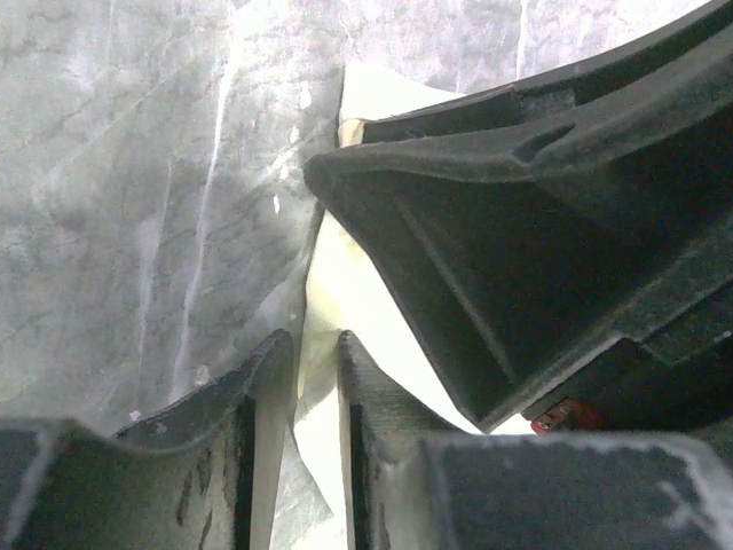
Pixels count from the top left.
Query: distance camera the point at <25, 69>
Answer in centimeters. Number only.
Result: 9.1
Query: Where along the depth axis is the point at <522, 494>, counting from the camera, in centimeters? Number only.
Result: 3.2
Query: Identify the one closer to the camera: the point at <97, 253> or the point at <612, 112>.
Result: point at <612, 112>
